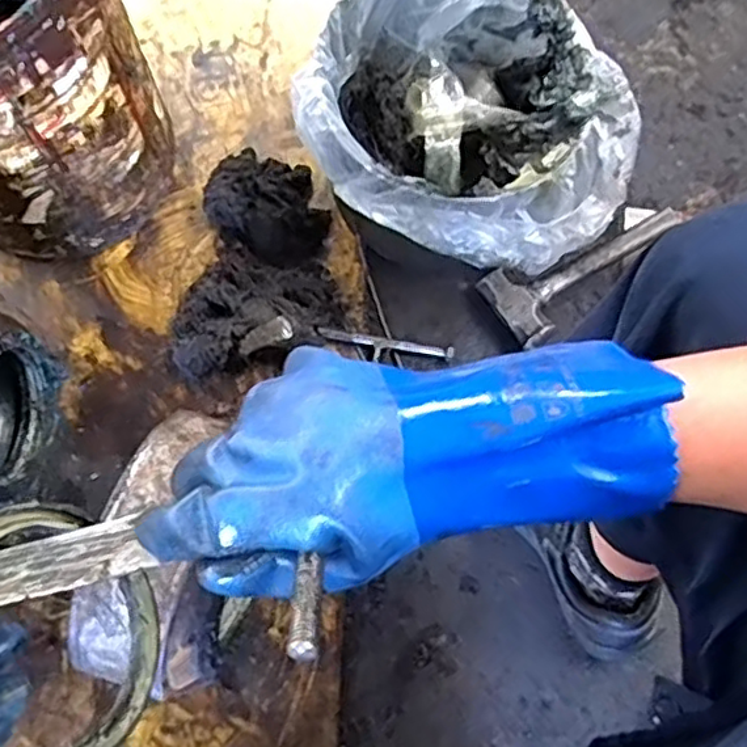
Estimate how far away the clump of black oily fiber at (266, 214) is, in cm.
90.8
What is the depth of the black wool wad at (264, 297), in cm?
86.6
